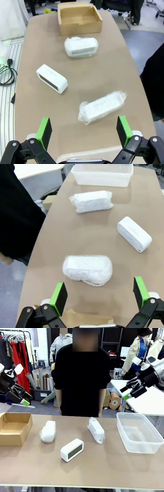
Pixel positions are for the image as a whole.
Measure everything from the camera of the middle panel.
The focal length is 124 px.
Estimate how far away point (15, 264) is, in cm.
150.2
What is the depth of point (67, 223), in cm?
54.2
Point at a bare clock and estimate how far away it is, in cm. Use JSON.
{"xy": [134, 234], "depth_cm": 41.6}
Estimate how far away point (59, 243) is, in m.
0.503
